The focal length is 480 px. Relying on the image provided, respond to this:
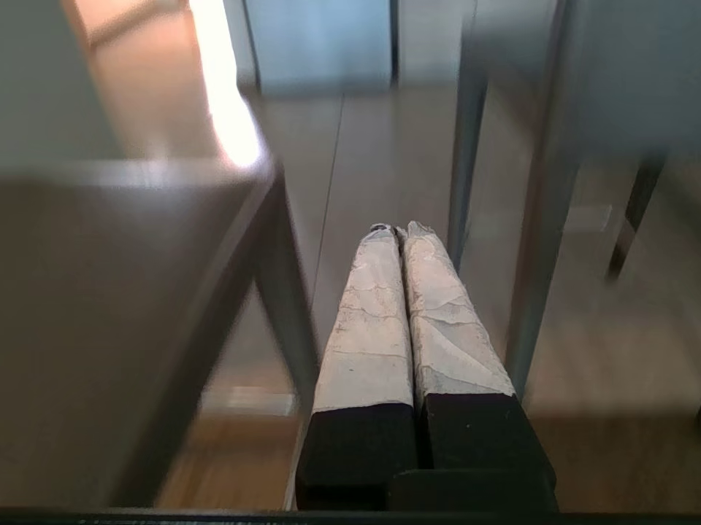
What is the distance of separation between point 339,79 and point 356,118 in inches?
12.07

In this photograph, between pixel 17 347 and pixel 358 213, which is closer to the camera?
pixel 17 347

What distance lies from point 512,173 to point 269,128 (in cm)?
100.4

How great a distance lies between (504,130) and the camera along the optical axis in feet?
5.846

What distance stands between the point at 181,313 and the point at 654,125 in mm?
466

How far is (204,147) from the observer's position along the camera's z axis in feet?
6.115

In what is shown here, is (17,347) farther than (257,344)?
No

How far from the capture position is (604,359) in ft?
3.053

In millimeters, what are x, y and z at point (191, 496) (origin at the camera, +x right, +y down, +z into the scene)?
(-263, 389, 779)

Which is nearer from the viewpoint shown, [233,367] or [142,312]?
[142,312]

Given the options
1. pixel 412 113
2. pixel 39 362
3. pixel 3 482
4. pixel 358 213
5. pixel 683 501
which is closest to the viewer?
pixel 3 482

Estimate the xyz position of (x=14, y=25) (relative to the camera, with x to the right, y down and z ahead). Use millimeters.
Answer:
(-609, -431, 868)

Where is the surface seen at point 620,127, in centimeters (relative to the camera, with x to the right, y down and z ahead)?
(26.6, -13.3, 46.4)

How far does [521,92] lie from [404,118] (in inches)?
57.58

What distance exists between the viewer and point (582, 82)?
43.9 centimetres

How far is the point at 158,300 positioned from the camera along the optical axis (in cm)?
29.8

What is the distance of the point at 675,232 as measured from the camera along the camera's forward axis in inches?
47.40

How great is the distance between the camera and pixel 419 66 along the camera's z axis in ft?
7.318

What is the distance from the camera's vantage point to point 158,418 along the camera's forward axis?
240mm

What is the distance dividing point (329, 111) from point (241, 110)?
411mm

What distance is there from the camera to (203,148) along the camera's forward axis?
6.116ft

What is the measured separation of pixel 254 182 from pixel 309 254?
0.874 metres

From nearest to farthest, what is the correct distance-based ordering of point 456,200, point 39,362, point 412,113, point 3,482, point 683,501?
point 3,482 < point 39,362 < point 683,501 < point 456,200 < point 412,113
